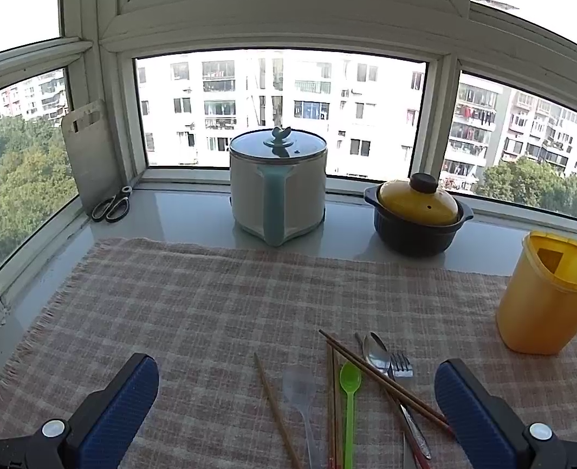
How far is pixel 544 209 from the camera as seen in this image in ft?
2.228

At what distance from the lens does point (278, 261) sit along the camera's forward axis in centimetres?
52.6

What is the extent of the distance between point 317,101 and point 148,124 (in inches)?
15.99

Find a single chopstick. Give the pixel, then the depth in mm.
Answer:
[288, 443], 282 mm

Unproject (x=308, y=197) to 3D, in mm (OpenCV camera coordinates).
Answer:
(33, -61, 547)

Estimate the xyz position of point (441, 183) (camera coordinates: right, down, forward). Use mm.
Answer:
(350, -122, 705)

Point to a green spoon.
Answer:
(349,426)

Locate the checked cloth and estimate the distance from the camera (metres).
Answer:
(194, 301), 0.448 metres

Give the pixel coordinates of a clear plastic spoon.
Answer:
[305,410]

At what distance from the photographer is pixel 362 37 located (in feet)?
1.680

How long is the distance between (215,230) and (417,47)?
504 millimetres

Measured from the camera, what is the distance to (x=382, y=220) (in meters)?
0.549

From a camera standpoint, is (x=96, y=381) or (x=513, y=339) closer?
(x=96, y=381)

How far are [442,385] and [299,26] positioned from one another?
60.1cm

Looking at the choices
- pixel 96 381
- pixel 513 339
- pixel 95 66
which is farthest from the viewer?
pixel 95 66

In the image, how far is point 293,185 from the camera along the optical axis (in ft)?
1.673

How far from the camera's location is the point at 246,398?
329 mm

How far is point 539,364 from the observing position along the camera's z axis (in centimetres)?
34.5

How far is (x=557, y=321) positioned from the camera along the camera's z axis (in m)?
0.312

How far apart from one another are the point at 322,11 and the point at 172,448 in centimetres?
67.4

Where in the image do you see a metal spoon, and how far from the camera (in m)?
[376,353], 0.378 m

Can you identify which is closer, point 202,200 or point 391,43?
point 391,43
